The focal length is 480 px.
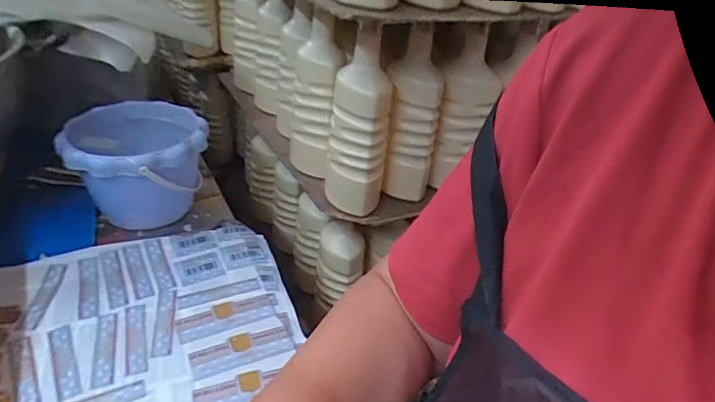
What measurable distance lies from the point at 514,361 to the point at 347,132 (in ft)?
1.28

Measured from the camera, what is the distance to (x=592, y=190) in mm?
221

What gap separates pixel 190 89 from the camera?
4.580 ft

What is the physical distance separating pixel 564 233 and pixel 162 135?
0.54m

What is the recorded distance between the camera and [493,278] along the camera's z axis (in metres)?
0.26

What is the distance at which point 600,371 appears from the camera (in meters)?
0.21

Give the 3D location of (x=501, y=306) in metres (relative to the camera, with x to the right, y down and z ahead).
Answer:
(0.075, 0.055, 0.250)

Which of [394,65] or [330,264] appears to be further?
[330,264]

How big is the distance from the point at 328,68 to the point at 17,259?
0.41m

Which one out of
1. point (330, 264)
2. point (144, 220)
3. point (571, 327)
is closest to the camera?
point (571, 327)

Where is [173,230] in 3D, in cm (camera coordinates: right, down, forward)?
(-23.0, 3.6, 60.3)

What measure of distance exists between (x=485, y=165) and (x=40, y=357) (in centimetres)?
41.3

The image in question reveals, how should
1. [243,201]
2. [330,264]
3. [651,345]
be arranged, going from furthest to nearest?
[243,201] → [330,264] → [651,345]

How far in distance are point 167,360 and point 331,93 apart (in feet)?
1.25

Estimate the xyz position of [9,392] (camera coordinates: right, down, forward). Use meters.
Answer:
(-0.287, 0.158, 0.398)

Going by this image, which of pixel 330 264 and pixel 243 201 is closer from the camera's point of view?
pixel 330 264

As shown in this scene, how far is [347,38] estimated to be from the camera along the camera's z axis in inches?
26.19

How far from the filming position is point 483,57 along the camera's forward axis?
643mm

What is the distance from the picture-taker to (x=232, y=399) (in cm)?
40.6

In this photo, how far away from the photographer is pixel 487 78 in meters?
0.66

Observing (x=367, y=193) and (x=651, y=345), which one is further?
(x=367, y=193)

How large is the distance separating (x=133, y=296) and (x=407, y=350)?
0.31m

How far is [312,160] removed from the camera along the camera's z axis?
2.345 ft
